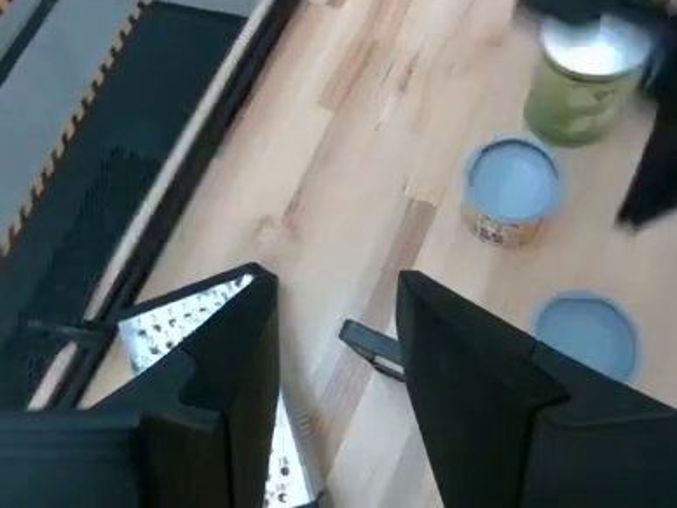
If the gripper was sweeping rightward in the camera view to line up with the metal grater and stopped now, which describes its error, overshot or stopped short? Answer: overshot
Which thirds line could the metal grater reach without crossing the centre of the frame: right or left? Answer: left
